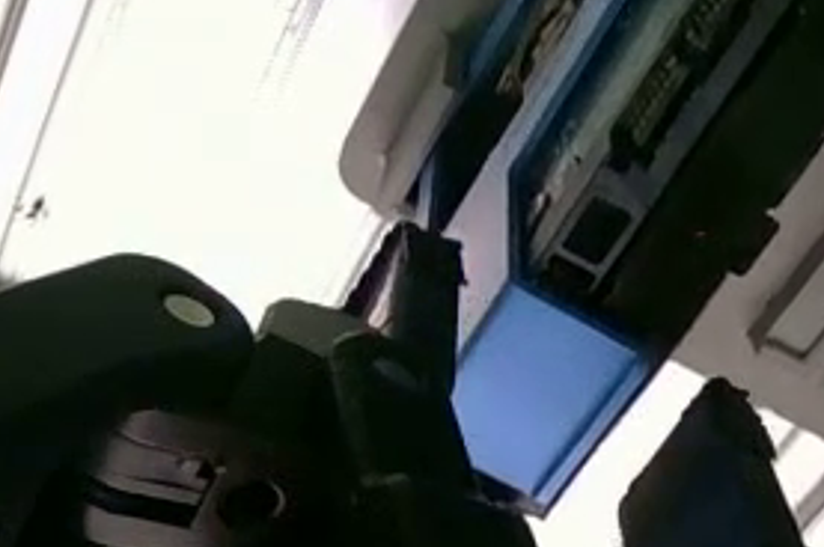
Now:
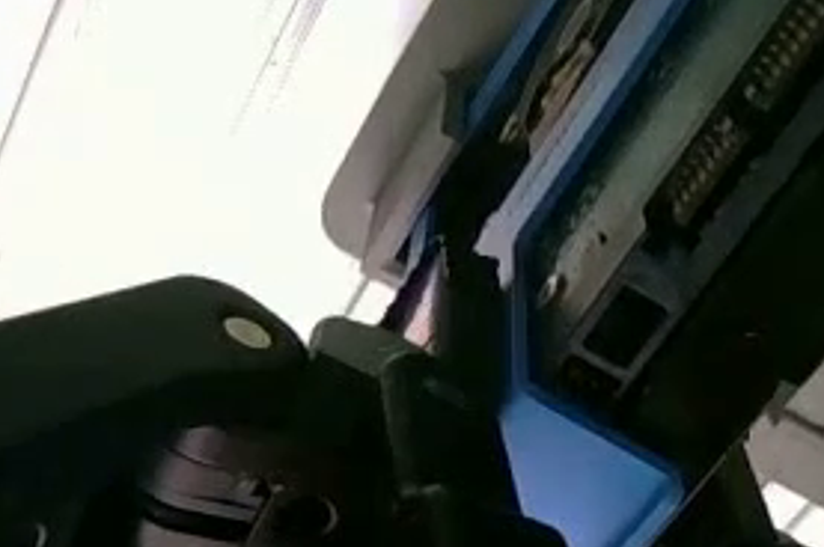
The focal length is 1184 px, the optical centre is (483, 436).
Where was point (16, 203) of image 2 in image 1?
[64, 163]
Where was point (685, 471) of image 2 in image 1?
[649, 349]
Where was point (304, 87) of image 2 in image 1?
[321, 50]
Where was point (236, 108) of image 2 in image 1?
[260, 70]
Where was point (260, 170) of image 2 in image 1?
[283, 127]
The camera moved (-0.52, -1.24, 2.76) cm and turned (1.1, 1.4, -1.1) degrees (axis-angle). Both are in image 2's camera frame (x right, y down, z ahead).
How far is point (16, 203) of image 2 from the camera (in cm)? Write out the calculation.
In image 1: (64, 163)
Lens distortion: small
Corrected for the turn = (64, 163) rotated by (-1.1, -1.4, 1.1) degrees = (38, 176)
Disparity in y = 176 - 203 = -27 px
Pixels from centre = 176 - 436 = -260 px
Depth = (focal length · move down - pixels from centre · move ahead) / disparity = (1184 · (-1.24) - (-260) · 2.76) / (-27) = (-1468.16 - (-717.6)) / (-27) = -750.56 / (-27) = 27.8 cm
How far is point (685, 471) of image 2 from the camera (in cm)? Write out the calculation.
In image 1: (649, 349)
Lens distortion: small
Corrected for the turn = (649, 349) rotated by (-1.1, -1.4, 1.1) degrees = (621, 375)
Disparity in y = 375 - 471 = -96 px
Pixels from centre = 375 - 436 = -61 px
Depth = (focal length · move down - pixels from centre · move ahead) / disparity = (1184 · (-1.24) - (-61) · 2.76) / (-96) = (-1468.16 - (-168.36)) / (-96) = -1299.8 / (-96) = 13.5 cm
